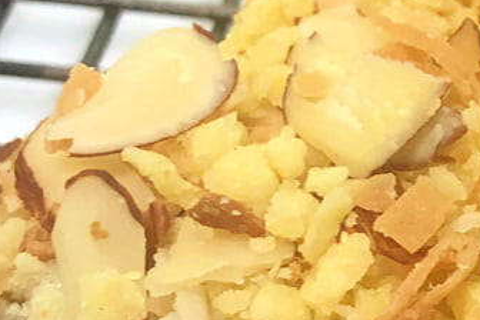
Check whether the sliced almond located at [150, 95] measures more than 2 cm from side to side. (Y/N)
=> N.
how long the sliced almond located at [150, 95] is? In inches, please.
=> I'd guess 0.7 in.
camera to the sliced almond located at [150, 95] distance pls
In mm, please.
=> Looks like 192 mm.
